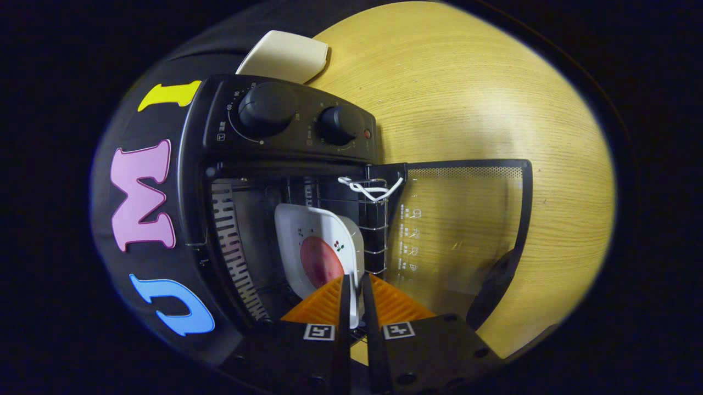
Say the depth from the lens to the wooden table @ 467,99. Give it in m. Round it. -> 0.10 meters
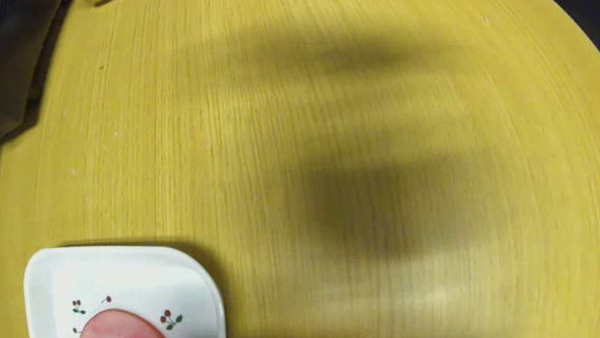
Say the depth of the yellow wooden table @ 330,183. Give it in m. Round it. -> 0.14 meters
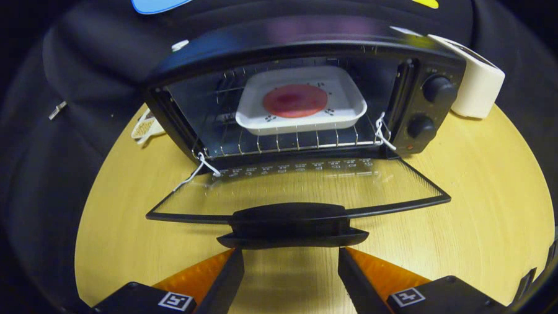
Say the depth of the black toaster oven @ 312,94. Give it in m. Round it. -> 0.21 meters
